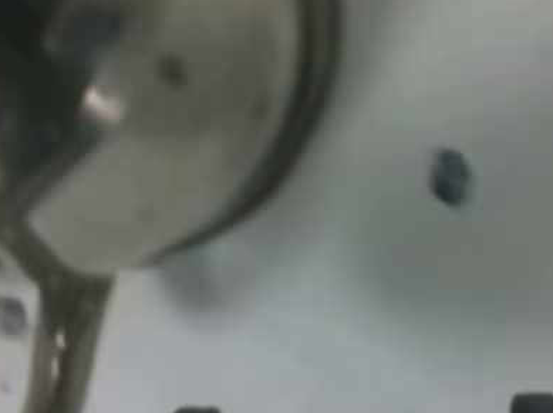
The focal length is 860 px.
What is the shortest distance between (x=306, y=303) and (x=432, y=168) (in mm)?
39

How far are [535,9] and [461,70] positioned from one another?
0.062 feet

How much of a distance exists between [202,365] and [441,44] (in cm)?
8.5

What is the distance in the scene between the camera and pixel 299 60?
180mm

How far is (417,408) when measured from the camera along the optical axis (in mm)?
183

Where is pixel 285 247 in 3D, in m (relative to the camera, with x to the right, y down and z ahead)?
(0.002, 0.009, 0.185)

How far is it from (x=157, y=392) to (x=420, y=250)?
0.065 meters

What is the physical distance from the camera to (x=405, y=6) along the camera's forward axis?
178mm

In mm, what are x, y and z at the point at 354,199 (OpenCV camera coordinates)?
(16, -2, 182)

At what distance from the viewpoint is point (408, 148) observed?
0.180 m

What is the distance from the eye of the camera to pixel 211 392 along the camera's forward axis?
0.188 meters

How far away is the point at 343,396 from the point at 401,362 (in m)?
0.015

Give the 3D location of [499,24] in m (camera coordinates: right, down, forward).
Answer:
(0.046, -0.037, 0.176)

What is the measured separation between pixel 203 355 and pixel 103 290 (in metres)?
0.026

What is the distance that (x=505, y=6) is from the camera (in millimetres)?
175

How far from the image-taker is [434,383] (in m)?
0.182

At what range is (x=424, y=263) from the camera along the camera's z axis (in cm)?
18.1

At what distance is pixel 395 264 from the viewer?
0.596ft
